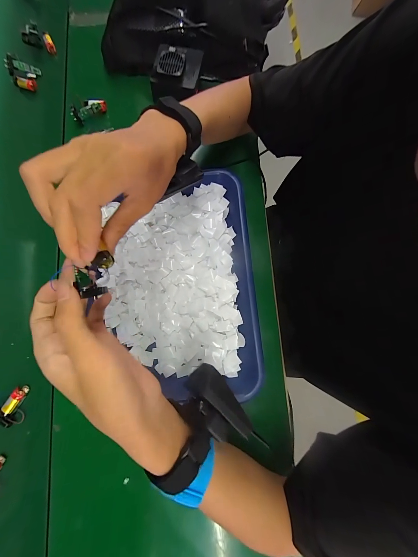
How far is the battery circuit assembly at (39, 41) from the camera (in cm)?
43.2
